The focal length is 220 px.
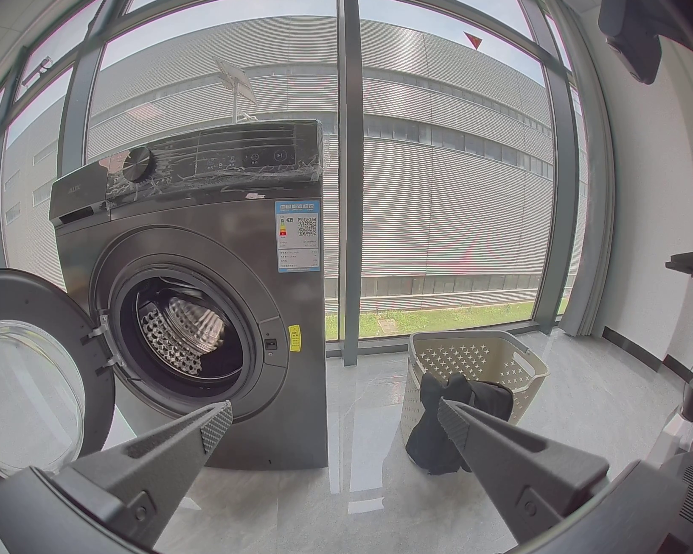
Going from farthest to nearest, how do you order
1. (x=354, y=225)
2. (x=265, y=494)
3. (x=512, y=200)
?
(x=512, y=200) > (x=354, y=225) > (x=265, y=494)

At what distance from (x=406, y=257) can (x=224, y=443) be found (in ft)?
3.39

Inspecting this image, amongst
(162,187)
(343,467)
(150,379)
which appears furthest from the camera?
(343,467)

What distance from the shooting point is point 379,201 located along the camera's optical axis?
97.4 cm

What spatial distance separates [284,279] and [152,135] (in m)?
1.12

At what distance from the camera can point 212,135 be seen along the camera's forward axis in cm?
26.5

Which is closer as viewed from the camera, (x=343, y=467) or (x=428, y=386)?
(x=428, y=386)

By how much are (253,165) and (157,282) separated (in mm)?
316

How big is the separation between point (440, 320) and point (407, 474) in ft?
2.94

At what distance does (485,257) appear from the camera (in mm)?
1169

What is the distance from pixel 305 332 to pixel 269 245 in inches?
6.36

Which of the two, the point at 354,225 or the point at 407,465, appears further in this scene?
the point at 354,225

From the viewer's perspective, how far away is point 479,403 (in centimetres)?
39.4

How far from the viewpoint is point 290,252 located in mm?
331

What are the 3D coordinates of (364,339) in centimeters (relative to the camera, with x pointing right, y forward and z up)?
(10.1, 116.9, -33.8)

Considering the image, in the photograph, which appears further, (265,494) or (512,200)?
(512,200)

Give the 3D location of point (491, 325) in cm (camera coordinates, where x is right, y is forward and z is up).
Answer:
(98.9, 133.0, -31.5)

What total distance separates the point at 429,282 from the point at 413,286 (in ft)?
0.30

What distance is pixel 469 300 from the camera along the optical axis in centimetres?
123.9

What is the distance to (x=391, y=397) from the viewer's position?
81.5 cm

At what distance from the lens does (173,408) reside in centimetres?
37.4

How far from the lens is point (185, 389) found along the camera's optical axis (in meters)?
0.39

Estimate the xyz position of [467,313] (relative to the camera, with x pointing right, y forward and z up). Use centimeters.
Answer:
(74.6, 126.5, -21.3)
